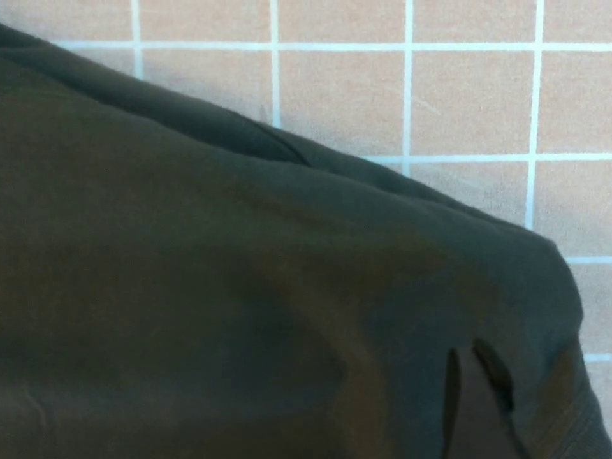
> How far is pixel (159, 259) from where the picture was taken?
Its depth is about 227mm.
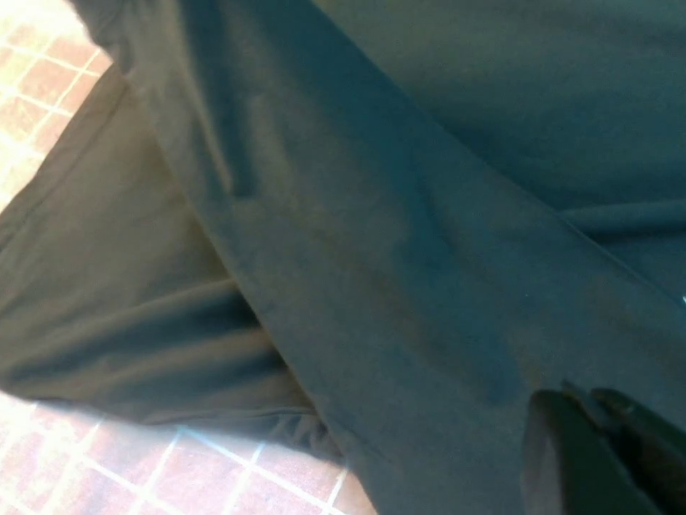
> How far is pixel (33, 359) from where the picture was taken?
Its depth is about 412mm.
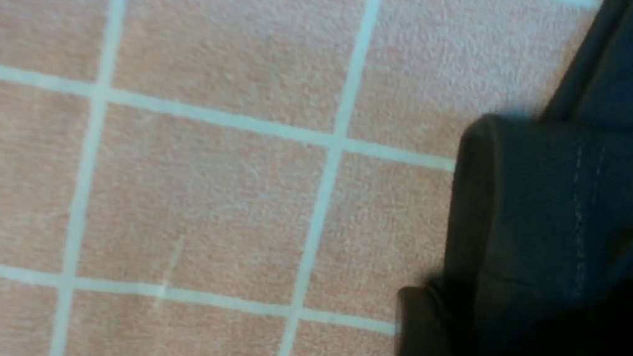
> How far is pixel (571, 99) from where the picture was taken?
Its depth is about 118mm.
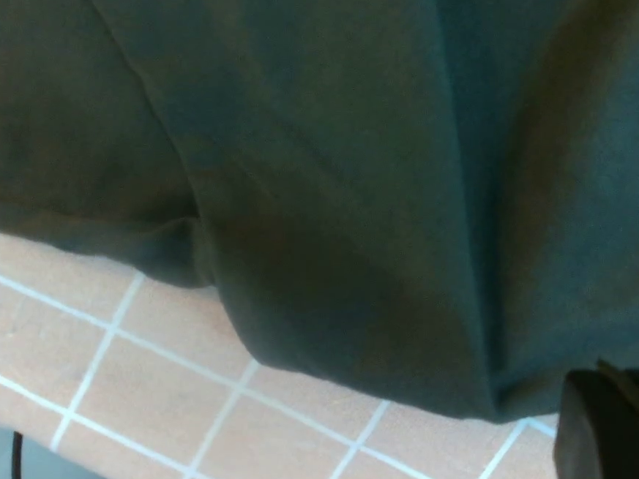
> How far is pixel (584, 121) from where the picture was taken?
Its depth is about 205mm.
